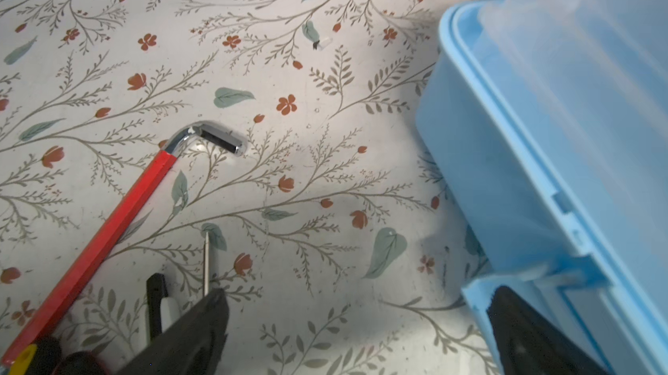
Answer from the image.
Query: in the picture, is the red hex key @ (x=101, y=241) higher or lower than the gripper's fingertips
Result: Higher
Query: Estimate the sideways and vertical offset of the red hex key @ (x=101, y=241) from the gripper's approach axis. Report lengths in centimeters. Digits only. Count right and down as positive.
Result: [-15.9, 3.4]
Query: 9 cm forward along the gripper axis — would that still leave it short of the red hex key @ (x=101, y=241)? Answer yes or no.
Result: No
